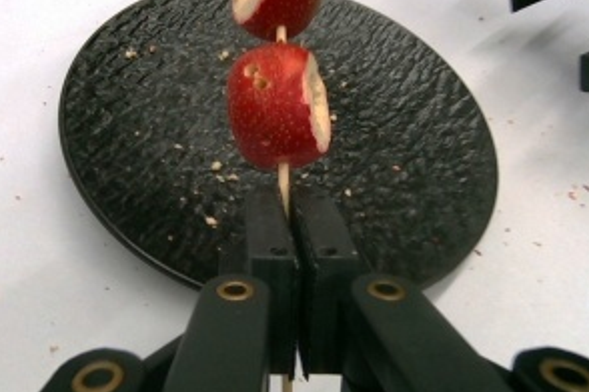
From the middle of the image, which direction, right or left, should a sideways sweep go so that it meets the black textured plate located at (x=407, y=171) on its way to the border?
right

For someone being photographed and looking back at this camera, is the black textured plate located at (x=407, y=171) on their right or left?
left

